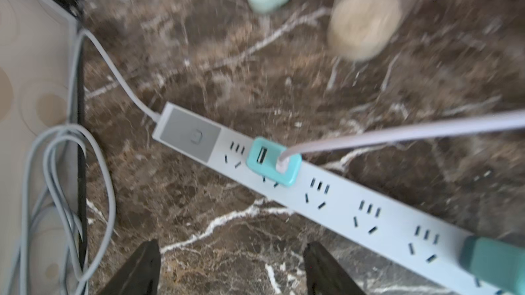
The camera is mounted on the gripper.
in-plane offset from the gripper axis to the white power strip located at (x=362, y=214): 0.112 m to the right and 0.058 m down
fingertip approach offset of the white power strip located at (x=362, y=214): 0.074 m
